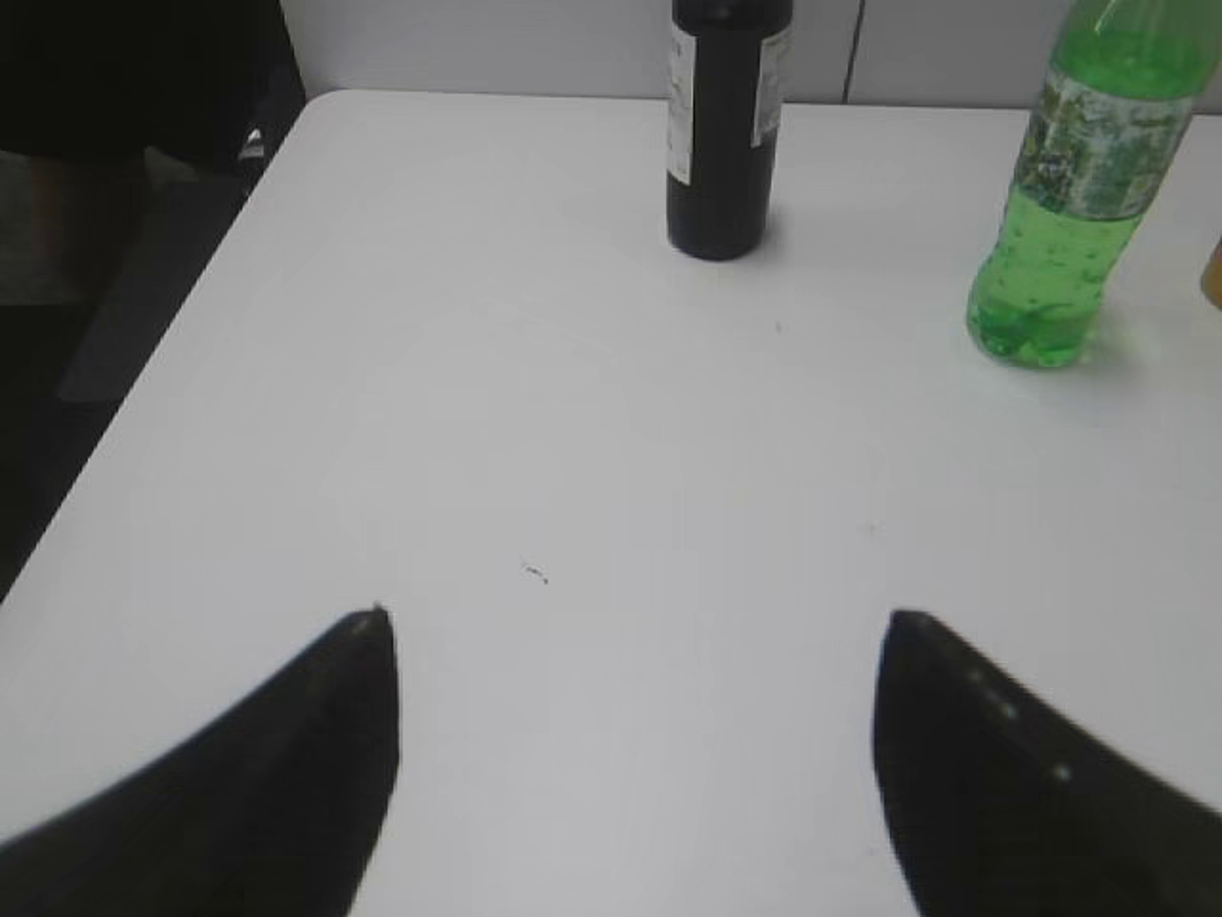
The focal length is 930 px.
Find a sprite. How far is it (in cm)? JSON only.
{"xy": [1058, 211], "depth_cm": 40.0}
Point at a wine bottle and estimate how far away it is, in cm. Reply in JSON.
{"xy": [726, 127], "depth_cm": 46.5}
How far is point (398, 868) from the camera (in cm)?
30.6
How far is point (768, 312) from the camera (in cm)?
50.2
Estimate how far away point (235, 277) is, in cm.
50.6
